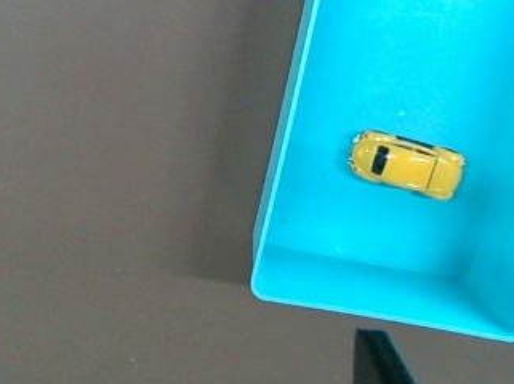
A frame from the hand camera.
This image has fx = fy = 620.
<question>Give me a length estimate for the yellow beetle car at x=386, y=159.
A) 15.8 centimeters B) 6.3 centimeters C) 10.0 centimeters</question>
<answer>C)</answer>
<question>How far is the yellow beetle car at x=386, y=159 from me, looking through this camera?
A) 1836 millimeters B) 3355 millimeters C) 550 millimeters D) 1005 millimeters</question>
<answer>C)</answer>
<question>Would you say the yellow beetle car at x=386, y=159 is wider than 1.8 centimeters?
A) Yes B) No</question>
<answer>A)</answer>
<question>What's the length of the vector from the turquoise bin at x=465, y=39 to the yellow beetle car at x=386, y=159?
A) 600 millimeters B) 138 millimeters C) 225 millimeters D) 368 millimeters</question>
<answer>B)</answer>
